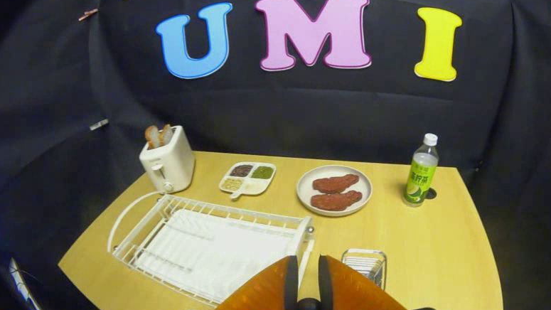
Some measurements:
[request] Give me the range from the camera to the white toaster at (168, 163).
[A] 62.0cm
[B] 34.6cm
[reply] [A] 62.0cm
[request] Please report the distance between the lens and the divided condiment dish at (247, 178).
[A] 8.3cm
[B] 16.8cm
[C] 68.3cm
[D] 33.9cm
[reply] [C] 68.3cm
[request] Quick one: pixel (272, 116) nearer the lens than the green bottle at (421, 172)?
[A] No
[B] Yes
[reply] [A] No
[request] Quick one: depth of pixel (382, 0)?
[A] 90.7cm
[B] 48.0cm
[reply] [B] 48.0cm
[request] Compared with pixel (282, 29), is pixel (152, 261) closer to the camera?
[A] Yes
[B] No
[reply] [A] Yes
[request] Estimate the distance between the camera and pixel (278, 43).
[A] 36.6cm
[B] 63.2cm
[reply] [B] 63.2cm
[request] What's the range from the camera to pixel (472, 31)?
[A] 30.1cm
[B] 43.4cm
[reply] [B] 43.4cm
[request] Estimate how far from the lens pixel (374, 188) is.
[A] 102.6cm
[B] 58.1cm
[C] 181.1cm
[D] 32.9cm
[reply] [B] 58.1cm
